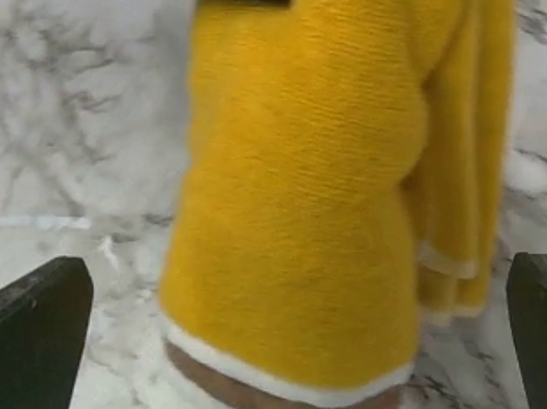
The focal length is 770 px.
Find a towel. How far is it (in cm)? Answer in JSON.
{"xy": [332, 244], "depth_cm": 16.5}
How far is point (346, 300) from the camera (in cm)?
16.9
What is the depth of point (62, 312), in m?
0.130
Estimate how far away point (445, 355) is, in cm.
27.0
